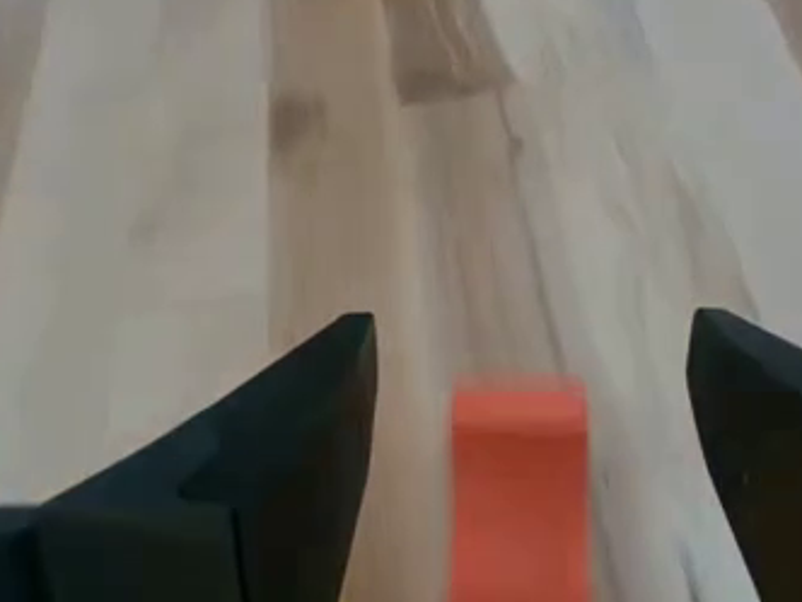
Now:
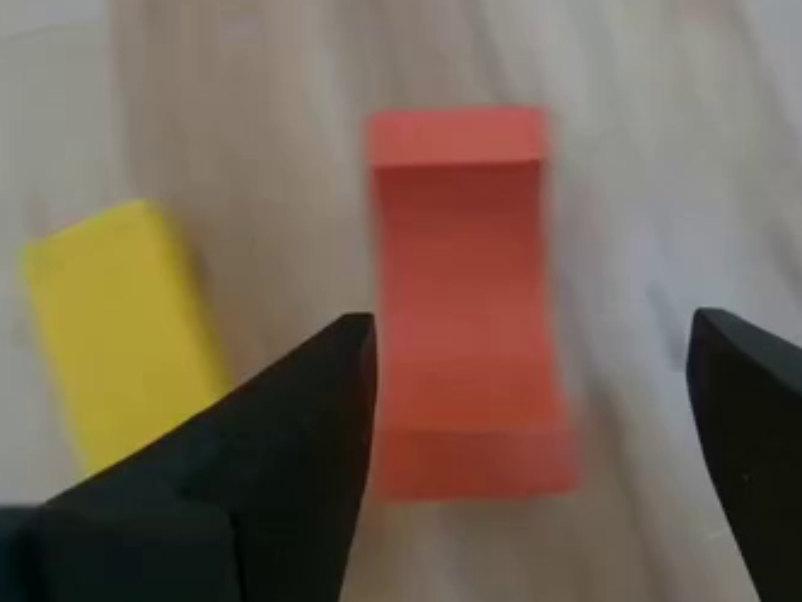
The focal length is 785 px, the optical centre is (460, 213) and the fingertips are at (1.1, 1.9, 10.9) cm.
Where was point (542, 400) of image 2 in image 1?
out of view
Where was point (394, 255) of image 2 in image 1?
[463, 499]
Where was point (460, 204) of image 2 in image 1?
[517, 458]
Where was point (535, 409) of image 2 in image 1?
out of view
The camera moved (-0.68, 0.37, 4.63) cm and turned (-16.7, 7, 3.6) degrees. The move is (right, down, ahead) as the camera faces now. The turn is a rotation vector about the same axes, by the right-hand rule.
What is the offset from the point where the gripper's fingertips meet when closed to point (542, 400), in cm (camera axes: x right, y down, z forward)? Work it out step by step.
In image 1: out of view, so can't triangulate
Depth by eye ≈ 13.2 cm
Right of the camera = (x − centre x) × depth ÷ focal length = (542 − 460) × 13.2 ÷ 785 = 1.4 cm
Down from the camera = (y − centre y) × depth ÷ focal length = (400 − 213) × 13.2 ÷ 785 = 3.1 cm
From the fingertips = (right, down, depth) − fingertips = (1.4, 3.1, 13.2) − (1.1, 1.9, 10.9) = (0.3, 1.2, 2.3) cm
Would closing now pinch that exact spot? no
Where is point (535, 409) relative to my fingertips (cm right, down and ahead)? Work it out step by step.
In image 1: out of view, so can't triangulate
Depth by eye ≈ 13.1 cm
Right of the camera = (x − centre x) × depth ÷ focal length = (535 − 460) × 13.1 ÷ 785 = 1.3 cm
Down from the camera = (y − centre y) × depth ÷ focal length = (409 − 213) × 13.1 ÷ 785 = 3.3 cm
From the fingertips = (right, down, depth) − fingertips = (1.3, 3.3, 13.1) − (1.1, 1.9, 10.9) = (0.2, 1.4, 2.2) cm
Would closing now pinch that exact spot? no
